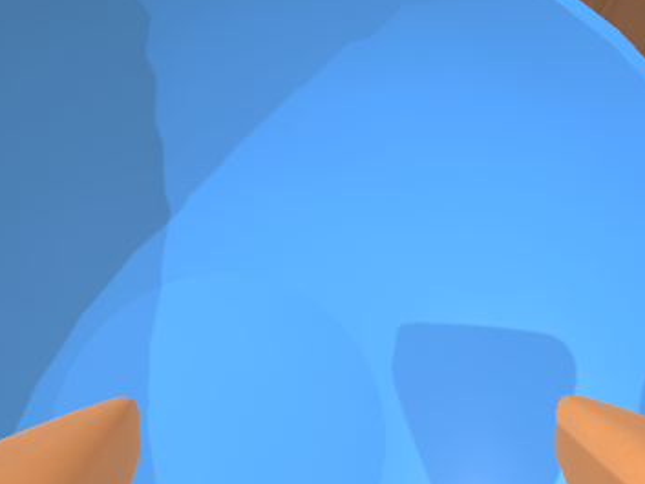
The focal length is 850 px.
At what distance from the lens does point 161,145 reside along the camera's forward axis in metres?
0.18

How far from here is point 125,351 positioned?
0.19 meters

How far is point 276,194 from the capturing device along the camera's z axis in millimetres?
198

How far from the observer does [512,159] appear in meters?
0.18

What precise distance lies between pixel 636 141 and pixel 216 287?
0.10 metres

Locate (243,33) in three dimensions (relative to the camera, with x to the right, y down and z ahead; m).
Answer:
(-0.016, -0.041, 0.170)

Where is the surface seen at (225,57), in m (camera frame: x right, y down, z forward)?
(-0.020, -0.038, 0.174)

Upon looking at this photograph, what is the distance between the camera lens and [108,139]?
6.98 inches

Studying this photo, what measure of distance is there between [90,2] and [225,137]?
4.7 centimetres

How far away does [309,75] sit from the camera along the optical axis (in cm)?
18.0

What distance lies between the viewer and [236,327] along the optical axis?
19.9cm

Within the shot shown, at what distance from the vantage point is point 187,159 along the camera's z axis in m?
0.19

